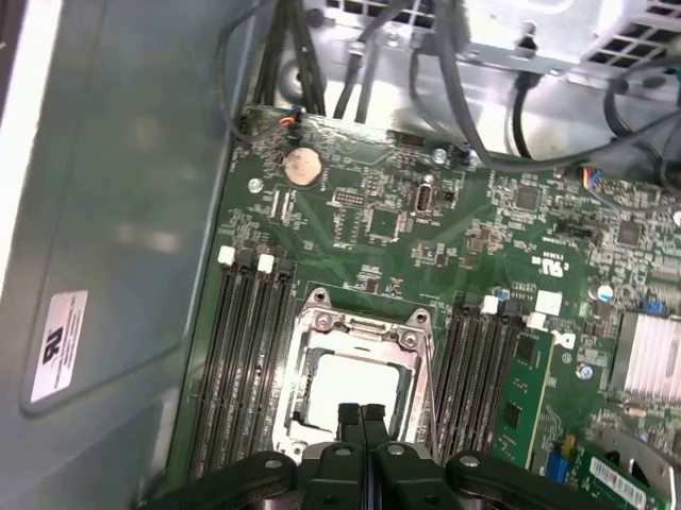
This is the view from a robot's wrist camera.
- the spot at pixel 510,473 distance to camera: 0.101m
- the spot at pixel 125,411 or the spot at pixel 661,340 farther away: The spot at pixel 661,340
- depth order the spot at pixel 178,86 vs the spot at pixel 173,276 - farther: The spot at pixel 173,276
